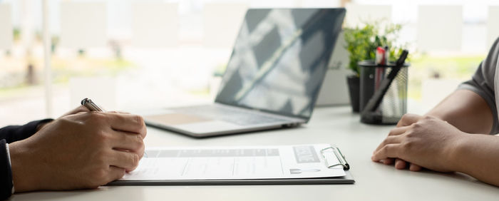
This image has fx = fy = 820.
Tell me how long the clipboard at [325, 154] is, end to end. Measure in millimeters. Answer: 297 millimeters.
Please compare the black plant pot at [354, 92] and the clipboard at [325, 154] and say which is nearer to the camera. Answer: The clipboard.
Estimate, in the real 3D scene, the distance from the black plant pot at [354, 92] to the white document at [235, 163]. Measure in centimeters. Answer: 45.9 centimeters.
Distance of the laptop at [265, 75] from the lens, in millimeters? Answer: 1418 millimeters.
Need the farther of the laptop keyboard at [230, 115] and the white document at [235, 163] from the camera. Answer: The laptop keyboard.
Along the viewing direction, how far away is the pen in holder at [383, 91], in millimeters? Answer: 1290 millimeters.
